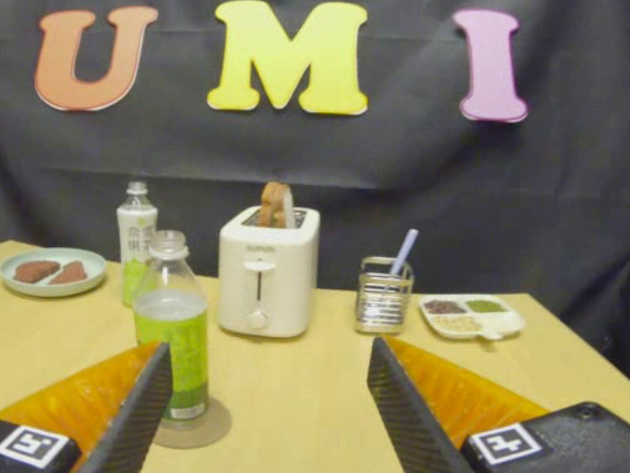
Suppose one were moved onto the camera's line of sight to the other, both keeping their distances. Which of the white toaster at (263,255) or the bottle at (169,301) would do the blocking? The bottle.
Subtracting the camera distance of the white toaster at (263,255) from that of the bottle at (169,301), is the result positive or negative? Negative.
